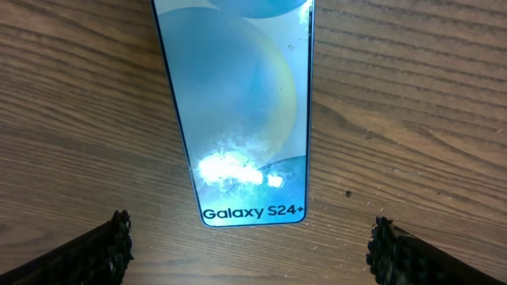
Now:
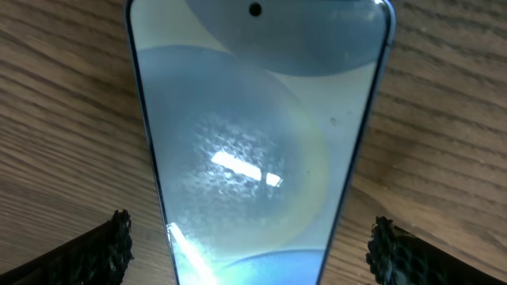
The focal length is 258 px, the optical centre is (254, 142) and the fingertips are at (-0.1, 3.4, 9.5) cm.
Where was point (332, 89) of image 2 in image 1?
[285, 24]
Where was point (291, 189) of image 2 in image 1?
[273, 106]
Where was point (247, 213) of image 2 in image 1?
[244, 131]
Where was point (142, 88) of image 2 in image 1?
[164, 48]
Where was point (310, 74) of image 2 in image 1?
[269, 15]
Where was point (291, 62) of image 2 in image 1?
[256, 9]
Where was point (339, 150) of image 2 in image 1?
[298, 68]
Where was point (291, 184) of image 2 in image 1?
[271, 102]
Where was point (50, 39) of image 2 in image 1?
[97, 19]
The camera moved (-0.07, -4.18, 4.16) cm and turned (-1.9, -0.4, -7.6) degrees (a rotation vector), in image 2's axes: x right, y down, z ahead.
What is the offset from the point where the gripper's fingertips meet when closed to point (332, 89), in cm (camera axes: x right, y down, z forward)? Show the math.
Same point in image 1: (285, 24)
Lens distortion: small
Corrected for the turn = (285, 24) rotated by (1.9, 0.4, 7.6) degrees = (303, 19)
Shift in y = 19 - 89 = -70 px
Pixels from centre = 19 - 142 = -123 px
Depth = (focal length · move down - pixels from centre · move ahead) / shift = (258 · (-4.18) - (-123) · 4.16) / (-70) = (-1078.44 - (-511.68)) / (-70) = -566.76 / (-70) = 8.1 cm
Right of the camera = (x - centre x) · depth / focal length = (332 - 254) · 8.1 / 258 = 2.4 cm
Down from the camera = (y - centre y) · depth / focal length = (89 - 142) · 8.1 / 258 = -1.7 cm
Offset = (right, down, depth) - fingertips = (2.4, -1.7, 8.1) - (-0.1, 3.4, 9.5) = (2.5, -5.1, -1.4) cm
Between the fingers? no
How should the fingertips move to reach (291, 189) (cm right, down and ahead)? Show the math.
Same point in image 1: (273, 106)
Lens distortion: small
Corrected for the turn = (273, 106) rotated by (1.9, 0.4, 7.6) degrees = (280, 100)
Shift in y = 100 - 189 = -89 px
Pixels from centre = 100 - 142 = -42 px
Depth = (focal length · move down - pixels from centre · move ahead) / shift = (258 · (-4.18) - (-42) · 4.16) / (-89) = (-1078.44 - (-174.72)) / (-89) = -903.72 / (-89) = 10.2 cm
Right of the camera = (x - centre x) · depth / focal length = (291 - 254) · 10.2 / 258 = 1.5 cm
Down from the camera = (y - centre y) · depth / focal length = (189 - 142) · 10.2 / 258 = 1.9 cm
Offset = (right, down, depth) - fingertips = (1.5, 1.9, 10.2) - (-0.1, 3.4, 9.5) = (1.6, -1.5, 0.7) cm
Between the fingers? maybe
